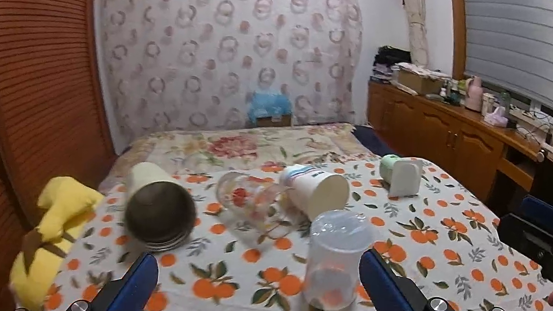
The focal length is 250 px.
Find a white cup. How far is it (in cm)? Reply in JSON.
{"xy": [317, 191], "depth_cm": 29.5}
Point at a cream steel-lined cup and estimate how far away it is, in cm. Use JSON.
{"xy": [158, 207], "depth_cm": 33.0}
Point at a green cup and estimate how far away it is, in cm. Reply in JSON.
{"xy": [400, 173], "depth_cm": 35.6}
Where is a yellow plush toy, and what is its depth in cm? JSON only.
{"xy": [52, 232], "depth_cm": 39.6}
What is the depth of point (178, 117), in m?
2.116
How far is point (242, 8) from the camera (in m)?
1.729
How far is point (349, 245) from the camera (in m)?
0.180
